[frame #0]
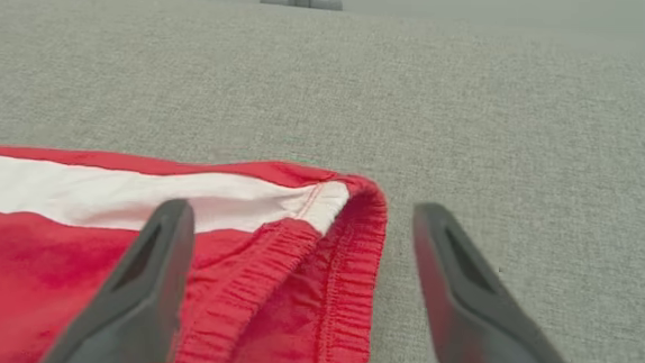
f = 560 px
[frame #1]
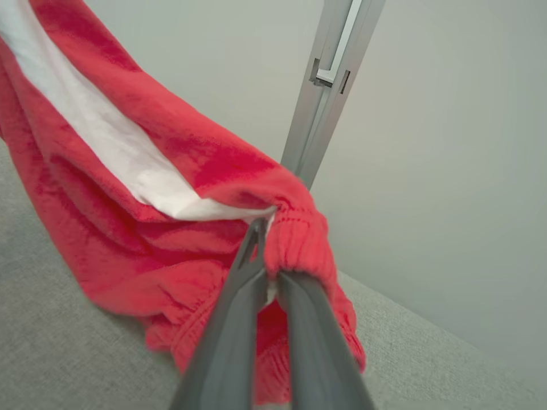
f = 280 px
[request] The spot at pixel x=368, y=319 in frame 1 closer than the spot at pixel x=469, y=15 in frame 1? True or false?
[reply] True
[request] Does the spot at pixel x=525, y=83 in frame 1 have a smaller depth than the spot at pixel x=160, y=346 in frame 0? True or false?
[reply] False
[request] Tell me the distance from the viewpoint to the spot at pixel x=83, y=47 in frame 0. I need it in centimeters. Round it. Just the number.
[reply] 37
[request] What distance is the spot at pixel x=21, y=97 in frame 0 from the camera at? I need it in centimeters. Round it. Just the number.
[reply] 33
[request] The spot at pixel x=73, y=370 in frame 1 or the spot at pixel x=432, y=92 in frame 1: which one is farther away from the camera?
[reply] spot at pixel x=432, y=92 in frame 1
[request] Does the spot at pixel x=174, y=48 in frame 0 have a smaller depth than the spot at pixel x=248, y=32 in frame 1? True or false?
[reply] True
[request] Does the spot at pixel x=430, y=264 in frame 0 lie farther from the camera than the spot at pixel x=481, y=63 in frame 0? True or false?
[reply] False
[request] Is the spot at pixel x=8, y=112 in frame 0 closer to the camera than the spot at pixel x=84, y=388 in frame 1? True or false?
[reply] False
